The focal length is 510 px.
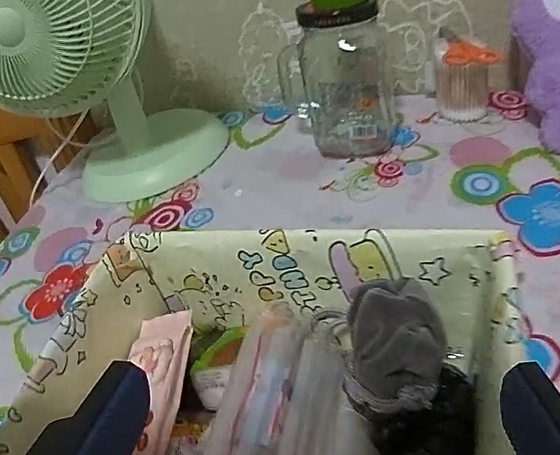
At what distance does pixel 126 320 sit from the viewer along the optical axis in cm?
25.3

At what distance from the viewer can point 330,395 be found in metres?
0.204

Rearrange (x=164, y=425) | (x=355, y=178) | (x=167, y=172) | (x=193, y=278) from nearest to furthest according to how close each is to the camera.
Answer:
1. (x=164, y=425)
2. (x=193, y=278)
3. (x=355, y=178)
4. (x=167, y=172)

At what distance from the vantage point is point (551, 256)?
0.311 metres

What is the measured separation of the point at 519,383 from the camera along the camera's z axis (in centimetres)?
9.7

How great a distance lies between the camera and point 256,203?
1.448 ft

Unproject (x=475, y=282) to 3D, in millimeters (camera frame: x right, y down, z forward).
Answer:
(88, 25, 216)

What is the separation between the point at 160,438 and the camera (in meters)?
0.200

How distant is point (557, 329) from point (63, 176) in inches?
21.73

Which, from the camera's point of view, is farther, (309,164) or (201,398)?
(309,164)

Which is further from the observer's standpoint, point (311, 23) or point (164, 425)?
point (311, 23)

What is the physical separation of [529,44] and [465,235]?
0.311m

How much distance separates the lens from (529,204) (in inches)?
14.07

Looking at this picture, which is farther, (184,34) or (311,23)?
(184,34)

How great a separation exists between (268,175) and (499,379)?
343 mm

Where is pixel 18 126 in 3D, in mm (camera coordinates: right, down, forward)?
(-383, -146, 657)

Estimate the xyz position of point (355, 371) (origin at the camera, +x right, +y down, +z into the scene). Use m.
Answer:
(0.029, 0.058, 0.195)

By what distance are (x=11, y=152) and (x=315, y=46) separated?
1.756 feet

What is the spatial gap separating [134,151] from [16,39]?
201 mm

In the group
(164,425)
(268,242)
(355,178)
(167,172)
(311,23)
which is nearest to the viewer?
(164,425)

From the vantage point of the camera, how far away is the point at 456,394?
194mm

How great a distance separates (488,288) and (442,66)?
1.045ft

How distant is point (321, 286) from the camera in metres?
0.239
